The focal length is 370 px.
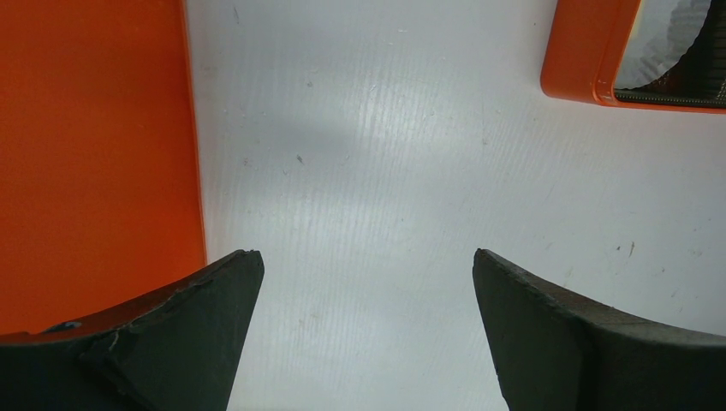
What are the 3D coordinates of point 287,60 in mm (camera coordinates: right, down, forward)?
(-48, -88, 218)

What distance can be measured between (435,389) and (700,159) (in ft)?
1.02

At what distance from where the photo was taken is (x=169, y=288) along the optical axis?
10.1 centimetres

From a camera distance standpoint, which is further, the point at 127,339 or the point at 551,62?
the point at 551,62

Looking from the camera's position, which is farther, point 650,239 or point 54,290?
point 650,239

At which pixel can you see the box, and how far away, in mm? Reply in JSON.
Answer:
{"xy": [592, 51], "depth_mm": 214}

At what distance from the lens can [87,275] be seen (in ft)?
0.79

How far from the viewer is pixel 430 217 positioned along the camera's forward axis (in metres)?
0.28

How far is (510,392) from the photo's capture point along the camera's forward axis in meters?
0.11

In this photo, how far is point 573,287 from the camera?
342 millimetres

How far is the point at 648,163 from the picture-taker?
1.003ft

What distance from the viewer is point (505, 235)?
30.2 centimetres

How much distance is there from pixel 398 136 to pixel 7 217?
243 mm

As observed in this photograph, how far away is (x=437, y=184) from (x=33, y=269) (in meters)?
0.27

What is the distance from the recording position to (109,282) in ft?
0.81

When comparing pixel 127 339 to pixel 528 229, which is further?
pixel 528 229

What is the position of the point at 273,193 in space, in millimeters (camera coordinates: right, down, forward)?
(-63, -10, 247)

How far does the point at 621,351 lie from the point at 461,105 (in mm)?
213
